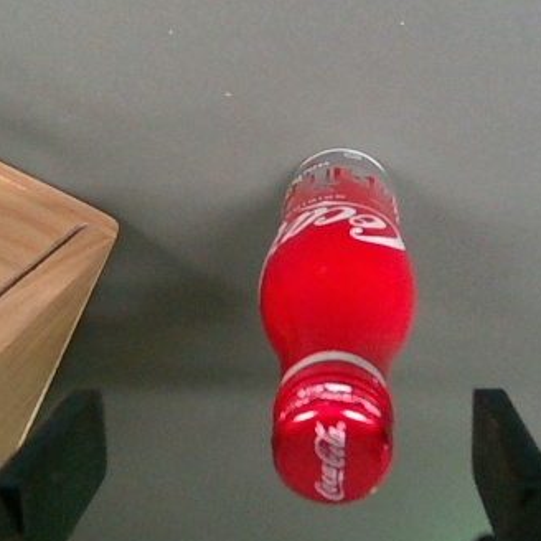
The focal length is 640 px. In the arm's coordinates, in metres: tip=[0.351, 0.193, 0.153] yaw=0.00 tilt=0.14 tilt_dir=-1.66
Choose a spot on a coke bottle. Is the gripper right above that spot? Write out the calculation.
Coke bottle: at (337, 291)
Going straight down, the gripper lands at: (281, 402)
Error right in the picture ≈ 0.014 m
Error up in the picture ≈ 0.015 m
Picture right, in the arm's axes = (cos(yaw), sin(yaw)) = (cos(0.00), sin(0.00)) = (1.000, 0.000)
Picture up, in the arm's axes = (-sin(yaw), cos(yaw)) = (0.000, 1.000)
Move = error right · picture right + error up · picture up = 0.014 · (1.000, 0.000) + 0.015 · (0.000, 1.000) = (0.014, 0.015) m
New position = tip + move = (0.351, 0.193) + (0.014, 0.015) = (0.365, 0.208) m
Length of the move = √(0.014² + 0.015²) = 0.021 m
Lined up (within 0.02 m)? 0.021 ≥ 0.02, so no
